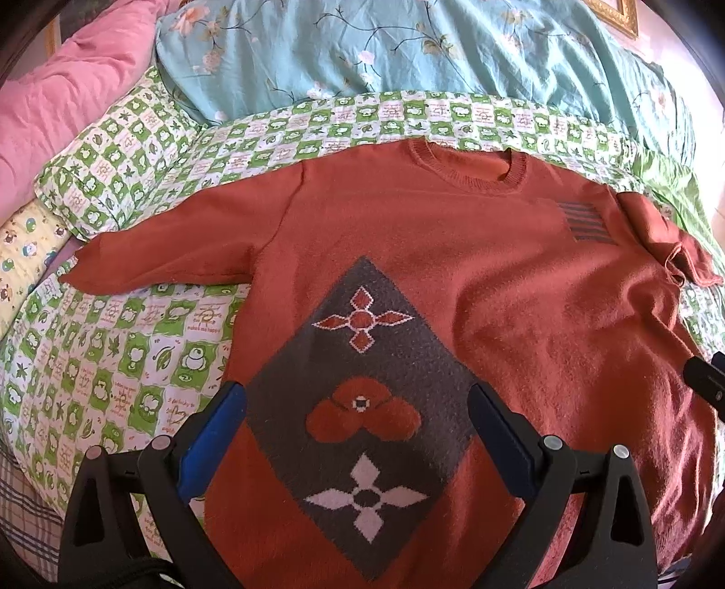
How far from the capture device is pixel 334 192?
332 mm

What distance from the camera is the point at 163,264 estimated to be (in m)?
0.282

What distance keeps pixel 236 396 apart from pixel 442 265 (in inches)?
8.54

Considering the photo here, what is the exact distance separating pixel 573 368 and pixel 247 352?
0.922 ft

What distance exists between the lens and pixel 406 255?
26.7 cm

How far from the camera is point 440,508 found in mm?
138

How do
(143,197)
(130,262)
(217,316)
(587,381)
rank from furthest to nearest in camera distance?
(143,197)
(130,262)
(217,316)
(587,381)

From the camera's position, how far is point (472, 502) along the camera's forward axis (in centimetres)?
13.4

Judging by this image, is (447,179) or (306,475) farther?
(447,179)

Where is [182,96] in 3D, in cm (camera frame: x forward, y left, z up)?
(41.3, 40.3, 48.1)

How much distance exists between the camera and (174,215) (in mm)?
343

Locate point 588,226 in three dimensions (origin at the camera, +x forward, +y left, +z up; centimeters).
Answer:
(28.8, -33.3, 11.2)

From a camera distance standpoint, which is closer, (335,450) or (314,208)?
(335,450)

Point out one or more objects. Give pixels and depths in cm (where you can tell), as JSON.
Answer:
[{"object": "rust-orange knitted sweater", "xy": [521, 281], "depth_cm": 24.4}, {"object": "blue floral duvet", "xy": [408, 50]}, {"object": "grey diamond motif", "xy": [363, 376], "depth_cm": 20.1}]

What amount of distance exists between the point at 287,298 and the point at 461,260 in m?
0.170

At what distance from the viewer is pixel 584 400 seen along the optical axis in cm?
16.5

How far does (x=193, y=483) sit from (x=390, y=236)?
269 mm

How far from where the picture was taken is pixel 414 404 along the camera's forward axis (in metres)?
0.183
